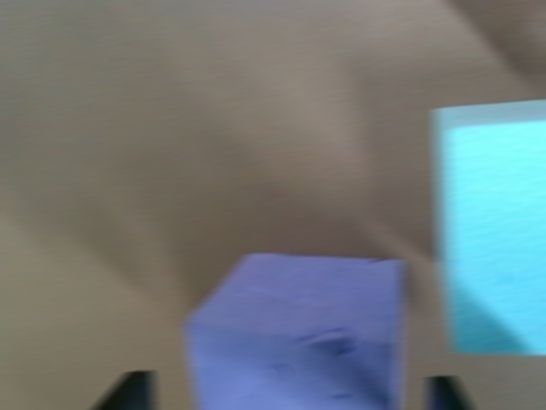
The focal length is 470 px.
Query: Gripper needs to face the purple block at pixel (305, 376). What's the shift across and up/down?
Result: Shift 0.6 centimetres right and 2.0 centimetres up.
